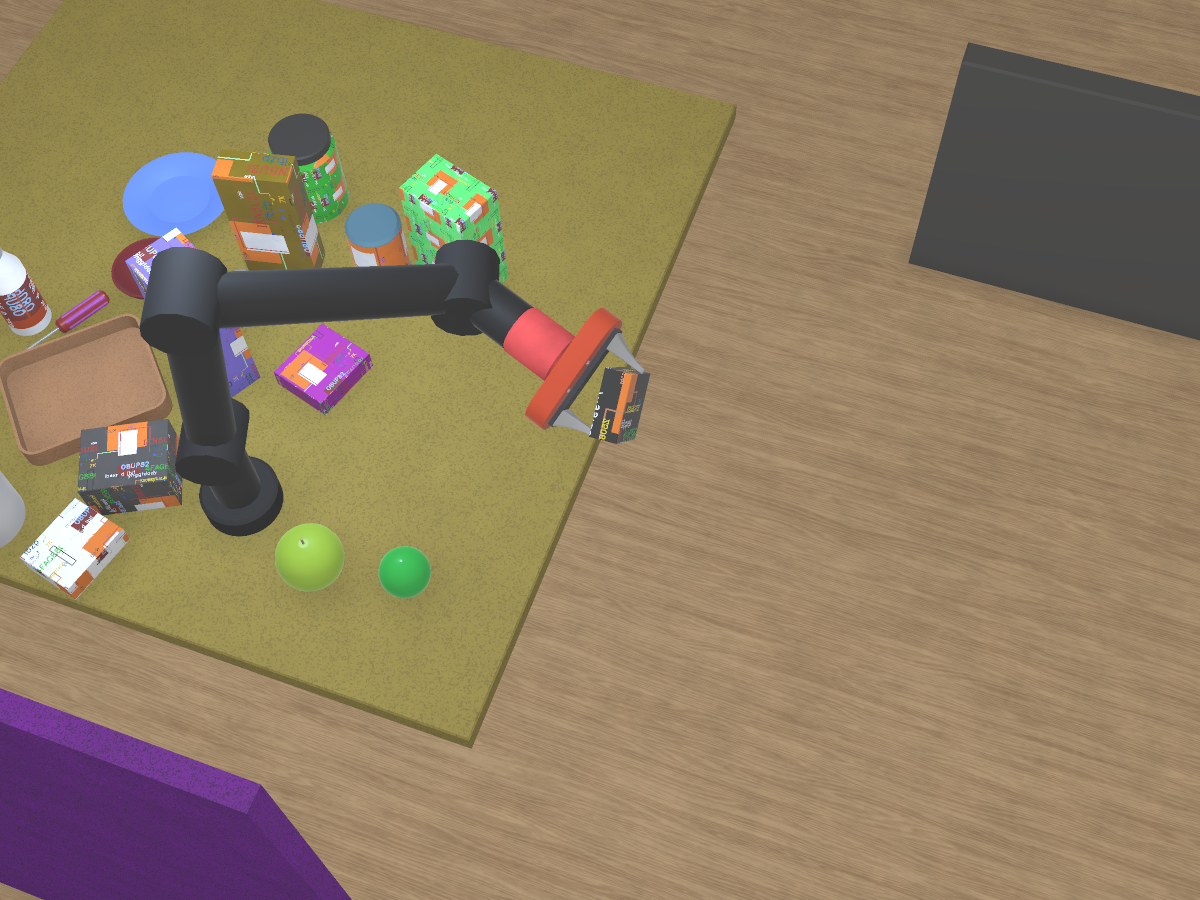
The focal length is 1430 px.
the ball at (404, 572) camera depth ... 1.52 m
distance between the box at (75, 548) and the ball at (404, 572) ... 0.37 m
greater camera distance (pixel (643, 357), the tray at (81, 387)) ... pixel (643, 357)
